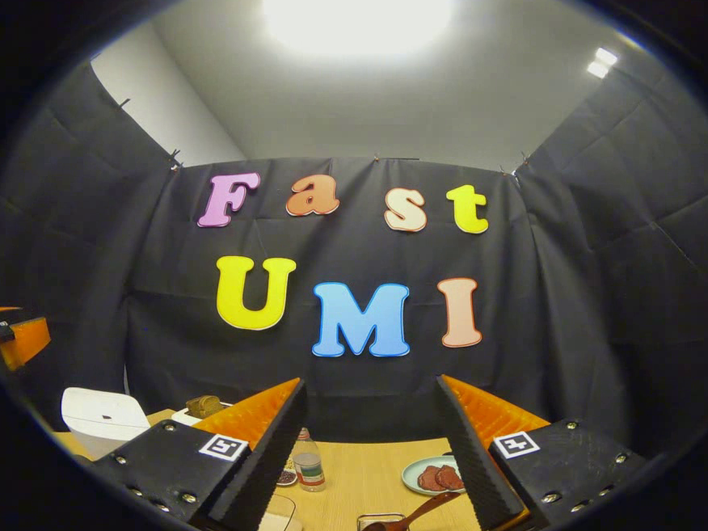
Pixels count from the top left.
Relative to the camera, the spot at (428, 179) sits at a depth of 114.7 cm.
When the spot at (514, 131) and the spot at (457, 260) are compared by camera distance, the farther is the spot at (514, 131).
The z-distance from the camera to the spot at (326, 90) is 173.3 cm.
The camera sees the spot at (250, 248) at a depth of 101.6 cm.
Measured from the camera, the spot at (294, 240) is 103.1 cm away.
